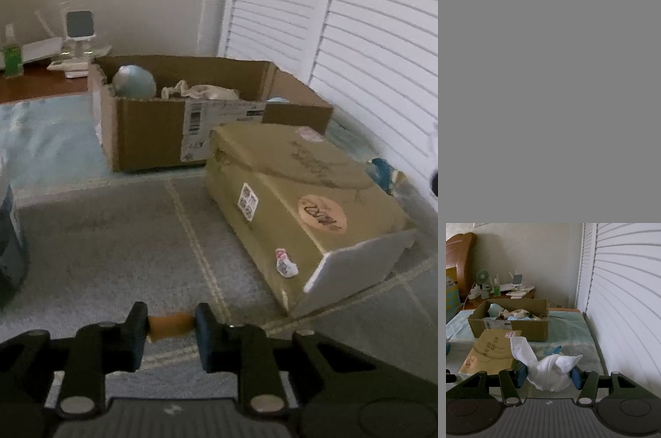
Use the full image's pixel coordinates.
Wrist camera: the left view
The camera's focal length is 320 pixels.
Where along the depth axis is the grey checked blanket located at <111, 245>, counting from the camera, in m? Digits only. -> 0.204
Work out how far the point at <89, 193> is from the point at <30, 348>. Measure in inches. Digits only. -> 7.1
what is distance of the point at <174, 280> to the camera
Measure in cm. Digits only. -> 19.3
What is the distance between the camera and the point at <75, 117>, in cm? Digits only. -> 32.8
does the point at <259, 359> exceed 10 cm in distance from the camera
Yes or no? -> no
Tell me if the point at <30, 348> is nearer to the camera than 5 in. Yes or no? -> yes
